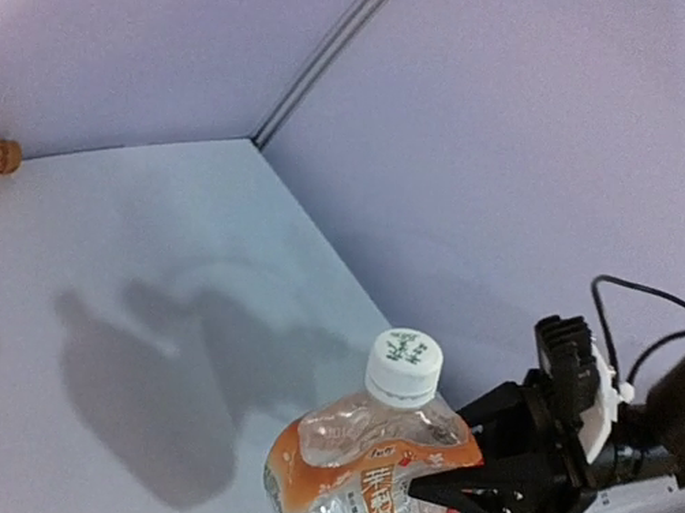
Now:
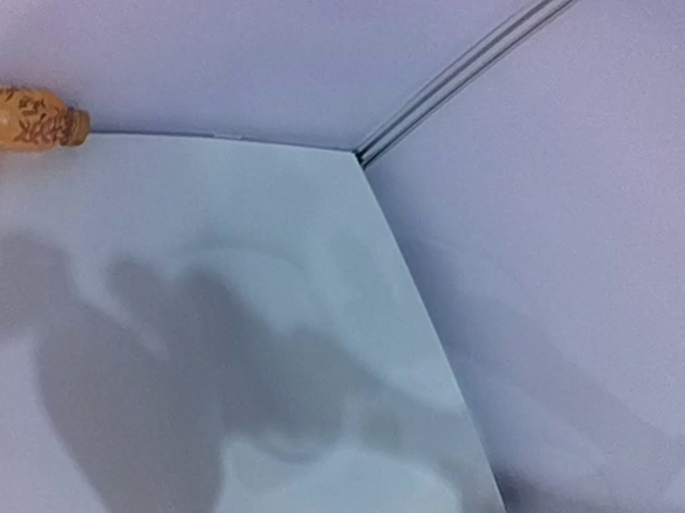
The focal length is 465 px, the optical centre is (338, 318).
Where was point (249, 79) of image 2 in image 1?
[148, 90]
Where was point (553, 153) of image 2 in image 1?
[421, 99]
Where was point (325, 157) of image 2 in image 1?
[224, 147]
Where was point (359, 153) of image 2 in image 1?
[253, 138]
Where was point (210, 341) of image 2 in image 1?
[161, 312]
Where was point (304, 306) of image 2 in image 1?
[234, 271]
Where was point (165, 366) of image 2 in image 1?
[128, 338]
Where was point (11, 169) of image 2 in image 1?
out of view
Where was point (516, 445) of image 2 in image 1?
[451, 360]
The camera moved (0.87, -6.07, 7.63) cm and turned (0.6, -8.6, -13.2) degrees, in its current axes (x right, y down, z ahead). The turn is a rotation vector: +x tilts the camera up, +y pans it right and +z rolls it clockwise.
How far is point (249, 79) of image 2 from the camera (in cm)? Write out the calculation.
Same point in image 1: (148, 90)
Lens distortion: too large to triangulate
Depth by eye ≈ 49.3 cm
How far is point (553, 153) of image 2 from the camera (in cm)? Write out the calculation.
Same point in image 1: (421, 99)
Lens distortion: too large to triangulate
Depth by eye ≈ 56.6 cm
